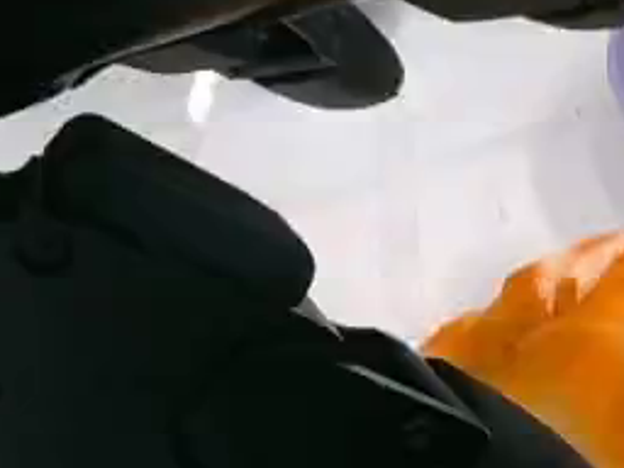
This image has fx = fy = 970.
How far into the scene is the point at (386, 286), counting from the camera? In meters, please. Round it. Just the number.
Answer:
0.30
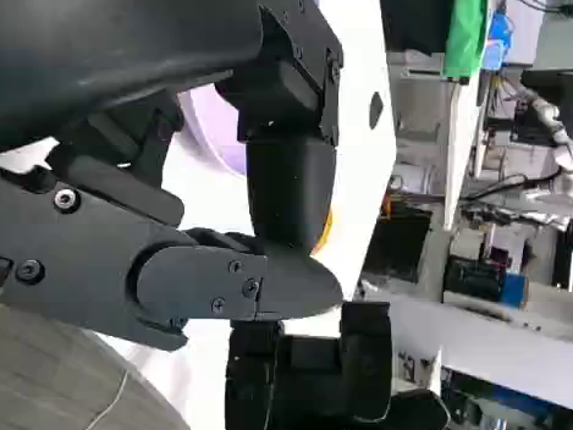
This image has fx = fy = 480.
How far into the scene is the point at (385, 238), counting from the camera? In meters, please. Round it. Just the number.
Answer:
2.59
